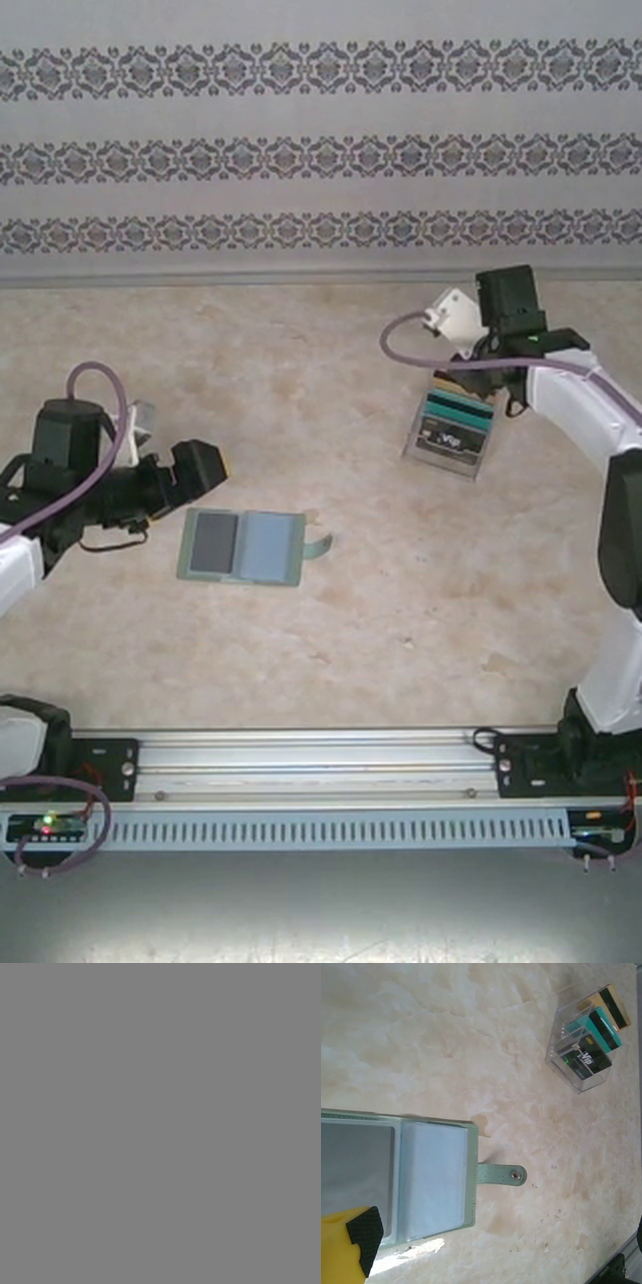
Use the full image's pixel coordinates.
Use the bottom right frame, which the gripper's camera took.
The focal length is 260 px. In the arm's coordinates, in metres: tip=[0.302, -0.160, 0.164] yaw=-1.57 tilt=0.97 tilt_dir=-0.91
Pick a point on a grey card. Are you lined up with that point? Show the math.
Grey card: pixel (352, 1167)
Where the gripper would land if lowered vertically: (358, 1182)
Offset right in the picture ~ -0.005 m
Offset up in the picture ~ 0.012 m
Picture right, in the arm's axes = (cos(yaw), sin(yaw)) = (cos(-1.57), sin(-1.57)) = (0.001, -1.000)
Picture up, in the arm's axes = (-sin(yaw), cos(yaw)) = (1.000, 0.001)
Move = offset right * picture right + offset up * picture up = -0.005 * (0.001, -1.000) + 0.012 * (1.000, 0.001) = (0.012, 0.005) m
Goal = tip + move = (0.302, -0.160) + (0.012, 0.005) = (0.314, -0.155) m
Length of the move = sqrt(0.012**2 + 0.005**2) = 0.013 m
Lined up (within 0.02 m)? 0.013 < 0.02, so yes
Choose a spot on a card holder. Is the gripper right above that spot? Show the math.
Card holder: pixel (471, 1164)
Where the gripper would land if lowered vertically: (358, 1182)
Offset right in the picture ~ 0.105 m
Offset up in the picture ~ 0.009 m
Picture right, in the arm's axes = (cos(yaw), sin(yaw)) = (cos(-1.57), sin(-1.57)) = (0.001, -1.000)
Picture up, in the arm's axes = (-sin(yaw), cos(yaw)) = (1.000, 0.001)
Move = offset right * picture right + offset up * picture up = 0.105 * (0.001, -1.000) + 0.009 * (1.000, 0.001) = (0.009, -0.105) m
Goal = tip + move = (0.302, -0.160) + (0.009, -0.105) = (0.311, -0.265) m
Length of the move = sqrt(0.009**2 + (-0.105)**2) = 0.105 m
Lined up (within 0.02 m)? 0.105 >= 0.02, so no
